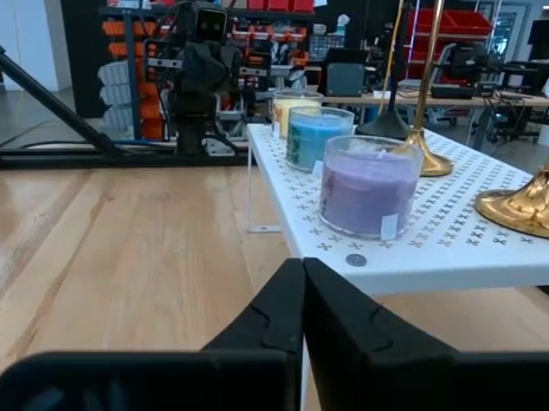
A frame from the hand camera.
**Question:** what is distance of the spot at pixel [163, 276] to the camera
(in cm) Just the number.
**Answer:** 39.6

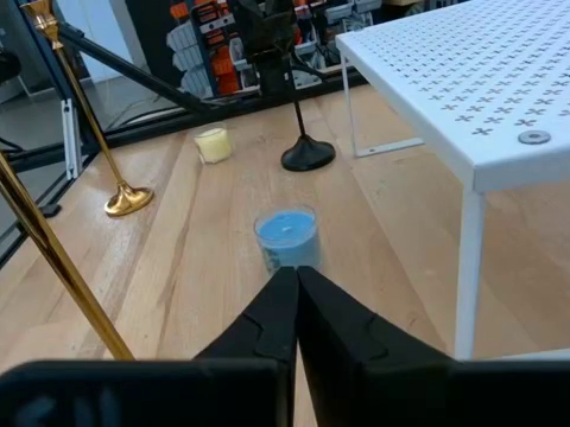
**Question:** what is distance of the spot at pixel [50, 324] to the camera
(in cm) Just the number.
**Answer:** 32.4

